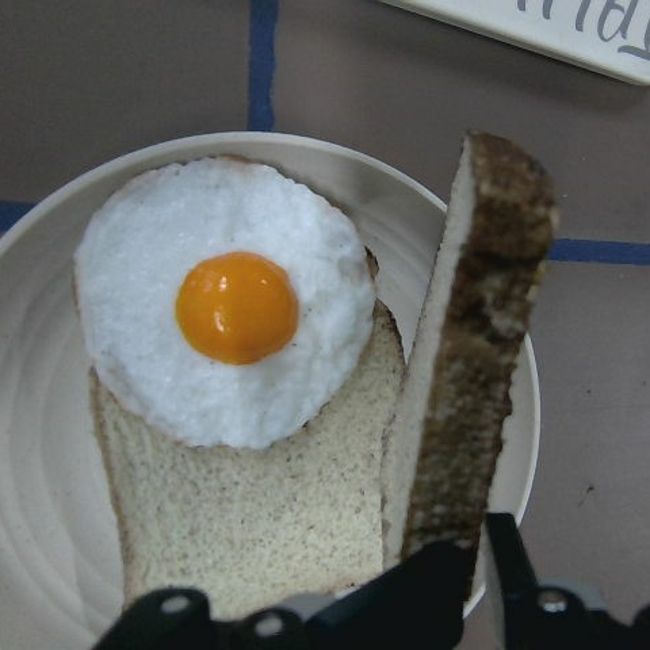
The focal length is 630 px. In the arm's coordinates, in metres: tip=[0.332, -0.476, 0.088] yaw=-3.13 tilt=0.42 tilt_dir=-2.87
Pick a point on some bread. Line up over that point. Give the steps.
Bread: at (444, 443)
Where the gripper would land: (374, 486)
Offset right in the image: about -0.017 m, after correcting for the viewing angle (in raw pixels, the point is right of the landing spot)
Offset up in the image: about 0.033 m
Image right, in the arm's axes = (cos(yaw), sin(yaw)) = (cos(-3.13), sin(-3.13)) = (-1.000, -0.012)
Image up, in the arm's axes = (-sin(yaw), cos(yaw)) = (0.012, -1.000)
Move = offset right * image right + offset up * image up = -0.017 * (-1.000, -0.012) + 0.033 * (0.012, -1.000) = (0.017, -0.033) m
New position = tip + move = (0.332, -0.476) + (0.017, -0.033) = (0.349, -0.509) m
Distance to move = sqrt(0.017^2 + (-0.033)^2) = 0.037 m
Lined up before the move (within 0.02 m)? 0.037 >= 0.02, so no
